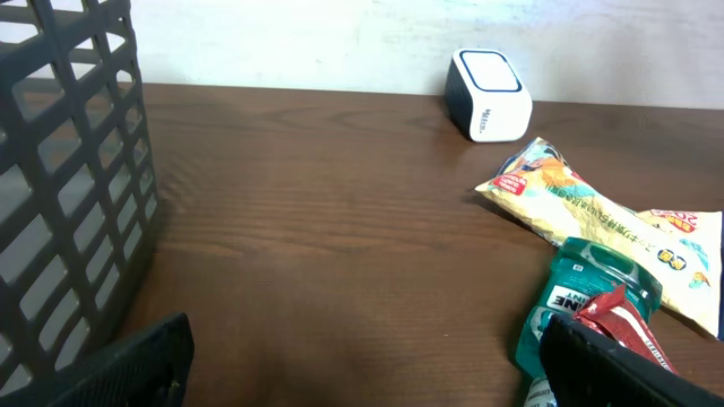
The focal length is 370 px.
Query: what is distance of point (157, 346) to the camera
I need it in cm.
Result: 8.5 cm from the camera.
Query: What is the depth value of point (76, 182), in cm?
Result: 17.4 cm, roughly.
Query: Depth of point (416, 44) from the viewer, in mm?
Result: Point (416, 44) sits about 548 mm away.
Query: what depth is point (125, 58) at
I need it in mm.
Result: That's 200 mm.
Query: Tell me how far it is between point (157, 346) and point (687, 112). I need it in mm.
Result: ~878 mm
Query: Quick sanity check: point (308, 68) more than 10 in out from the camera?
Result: yes
